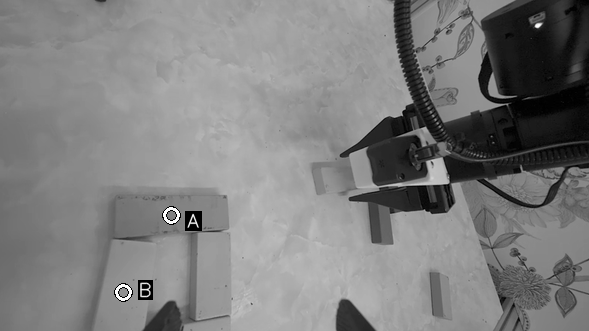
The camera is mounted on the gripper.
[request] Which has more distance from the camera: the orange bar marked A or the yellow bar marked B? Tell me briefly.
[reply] The orange bar is the farther one.
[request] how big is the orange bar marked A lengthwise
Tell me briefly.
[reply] I'd put the orange bar marked A at 0.085 meters.
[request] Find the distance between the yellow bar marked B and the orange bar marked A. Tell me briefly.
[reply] About 0.055 meters.
